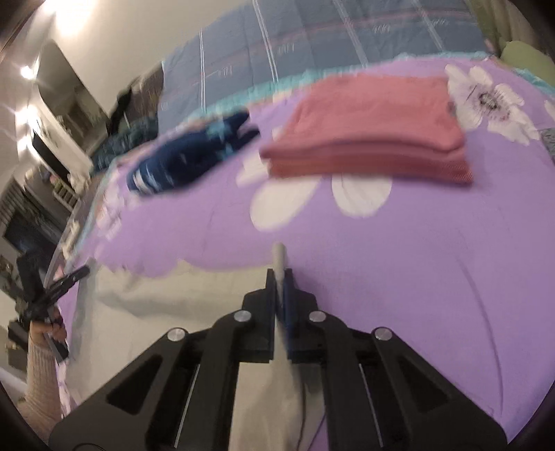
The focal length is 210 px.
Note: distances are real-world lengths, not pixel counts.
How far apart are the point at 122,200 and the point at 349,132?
651 millimetres

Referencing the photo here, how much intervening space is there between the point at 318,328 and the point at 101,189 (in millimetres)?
913

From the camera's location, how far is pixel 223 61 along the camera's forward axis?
65.4 centimetres

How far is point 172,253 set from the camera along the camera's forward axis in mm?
219

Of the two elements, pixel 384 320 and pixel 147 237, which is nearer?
pixel 384 320

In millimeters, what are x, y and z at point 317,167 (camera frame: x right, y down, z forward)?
(35, -47, 184)

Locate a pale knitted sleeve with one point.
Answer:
(42, 382)

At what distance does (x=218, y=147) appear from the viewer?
1.106 ft

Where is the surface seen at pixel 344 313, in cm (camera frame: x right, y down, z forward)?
(3.8, 5.4, 11.1)

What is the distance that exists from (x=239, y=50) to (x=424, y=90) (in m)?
0.741

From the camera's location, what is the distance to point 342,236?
0.464 feet

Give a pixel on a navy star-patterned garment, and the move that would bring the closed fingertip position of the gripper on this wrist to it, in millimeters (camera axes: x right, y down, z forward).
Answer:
[184, 163], offset (-144, -123, 166)

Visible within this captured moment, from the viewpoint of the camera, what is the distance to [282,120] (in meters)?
0.361

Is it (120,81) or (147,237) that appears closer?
(147,237)

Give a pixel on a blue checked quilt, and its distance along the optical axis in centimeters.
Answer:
(312, 52), 55.0 centimeters

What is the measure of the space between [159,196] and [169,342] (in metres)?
0.371

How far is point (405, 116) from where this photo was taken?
15.1cm

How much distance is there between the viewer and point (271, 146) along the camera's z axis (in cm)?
20.1

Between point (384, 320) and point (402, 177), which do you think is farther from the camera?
point (402, 177)

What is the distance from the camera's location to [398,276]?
10.9 centimetres
